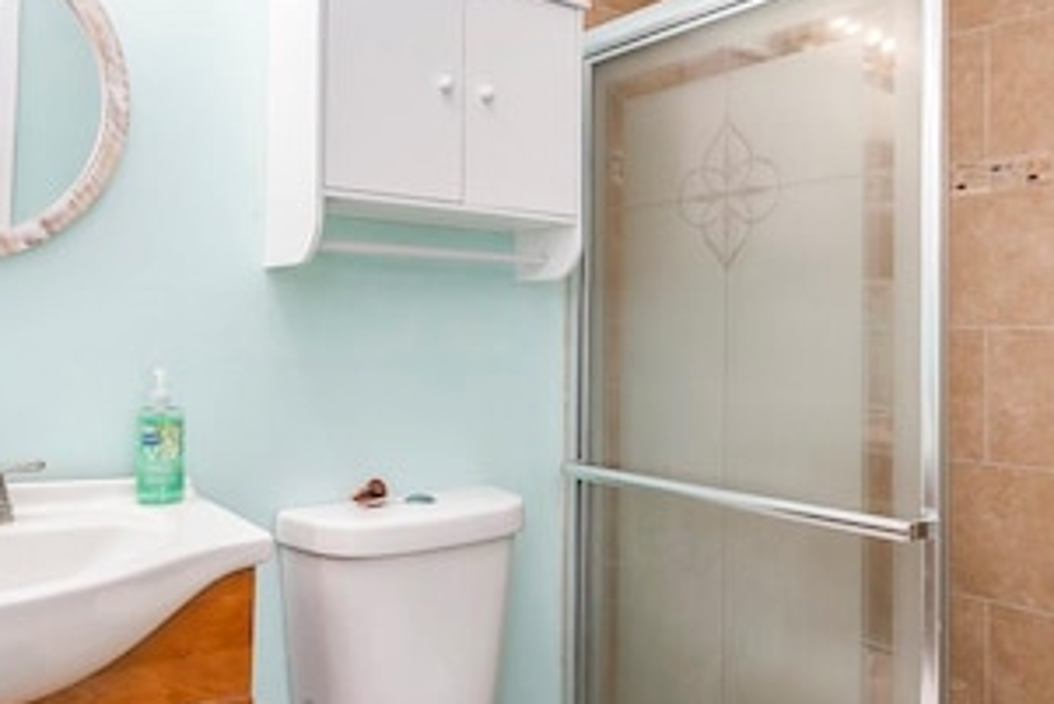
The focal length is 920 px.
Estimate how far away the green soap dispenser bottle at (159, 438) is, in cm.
134.9
